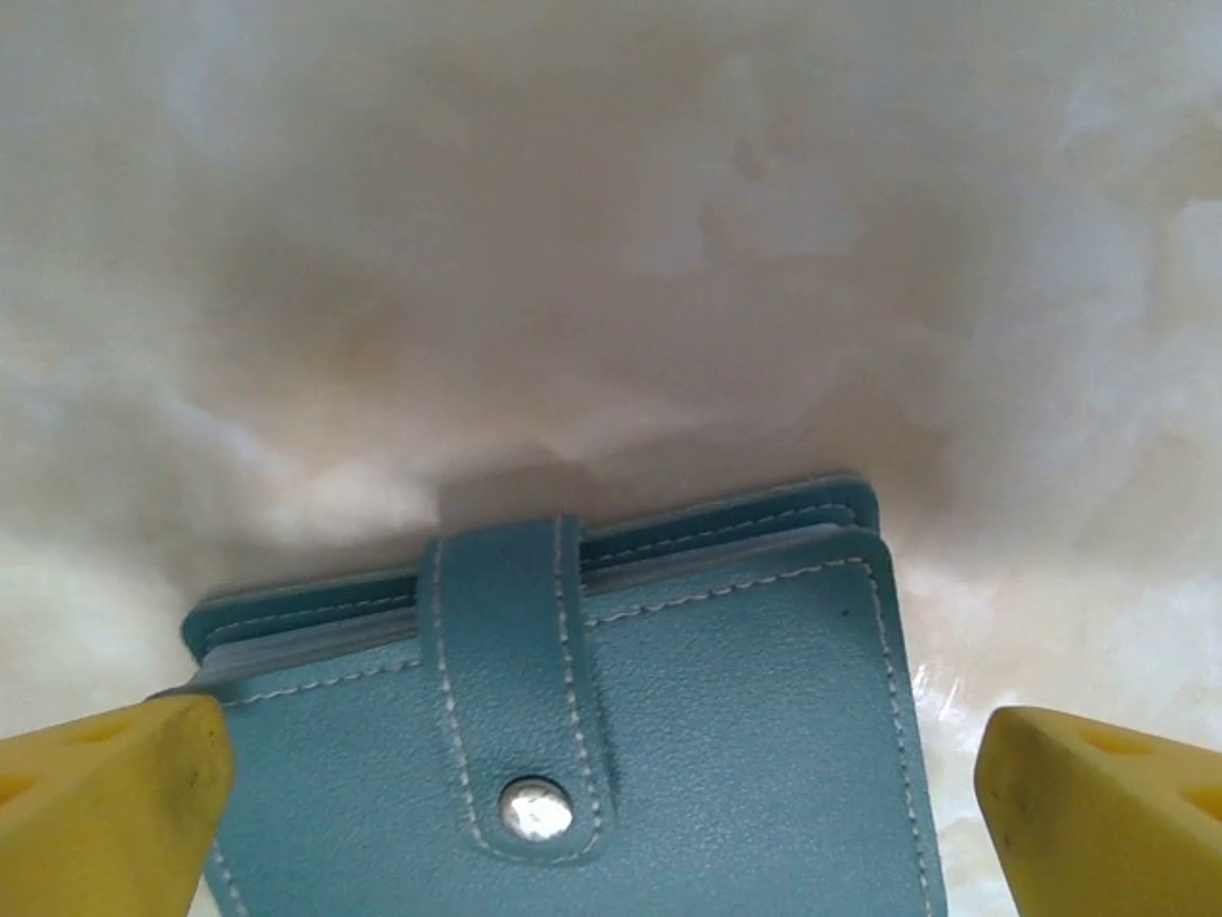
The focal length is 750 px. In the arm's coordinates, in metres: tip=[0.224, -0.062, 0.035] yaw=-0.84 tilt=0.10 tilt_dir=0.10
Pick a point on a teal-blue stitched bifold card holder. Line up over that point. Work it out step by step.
Teal-blue stitched bifold card holder: at (652, 717)
Going straight down, the gripper lands at: (602, 714)
Offset right in the picture ≈ 0.007 m
Offset up in the picture ≈ -0.003 m
Picture right, in the arm's axes = (cos(yaw), sin(yaw)) = (cos(-0.84), sin(-0.84)) = (0.667, -0.745)
Picture up, in the arm's axes = (-sin(yaw), cos(yaw)) = (0.745, 0.667)
Move = offset right × picture right + offset up × picture up = 0.007 × (0.667, -0.745) + (-0.003) × (0.745, 0.667) = (0.002, -0.007) m
Target = tip + move = (0.224, -0.062) + (0.002, -0.007) = (0.226, -0.069) m
Distance to move = √(0.002² + (-0.007)²) = 0.007 m
Lined up already (within 0.02 m)? 0.007 < 0.02, so yes
